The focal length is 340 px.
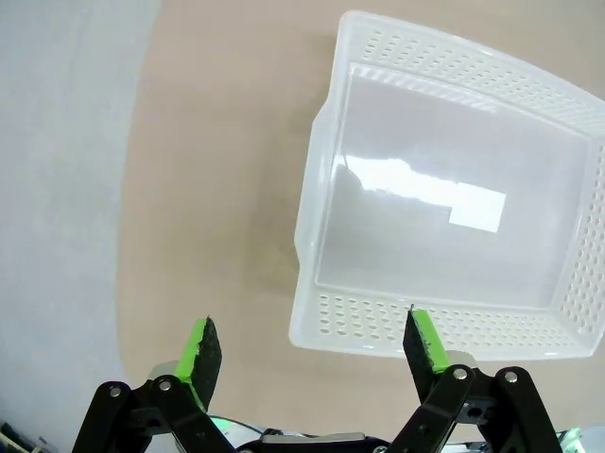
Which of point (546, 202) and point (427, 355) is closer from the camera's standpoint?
point (427, 355)

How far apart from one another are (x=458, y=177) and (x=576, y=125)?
5.54 inches

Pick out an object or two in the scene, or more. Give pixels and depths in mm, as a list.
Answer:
- basket (454, 326): 263 mm

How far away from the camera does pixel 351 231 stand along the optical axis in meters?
0.277

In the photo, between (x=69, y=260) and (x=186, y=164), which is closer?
(x=186, y=164)

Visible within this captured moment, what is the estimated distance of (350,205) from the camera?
272 mm

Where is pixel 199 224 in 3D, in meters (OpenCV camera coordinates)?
(-0.086, -0.006, 0.280)

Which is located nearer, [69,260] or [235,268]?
[235,268]

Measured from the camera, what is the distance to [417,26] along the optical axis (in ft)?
0.551

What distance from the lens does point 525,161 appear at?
256 mm

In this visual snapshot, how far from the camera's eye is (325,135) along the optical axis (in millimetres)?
192

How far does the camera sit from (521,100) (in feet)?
0.758

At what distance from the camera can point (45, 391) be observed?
35.28 inches

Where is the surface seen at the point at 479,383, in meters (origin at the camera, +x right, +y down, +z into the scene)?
(0.059, 0.051, 0.096)

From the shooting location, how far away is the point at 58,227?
2.403 ft

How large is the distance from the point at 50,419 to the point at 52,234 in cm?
84.1

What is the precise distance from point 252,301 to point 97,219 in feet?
2.058

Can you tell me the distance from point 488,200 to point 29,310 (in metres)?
1.174
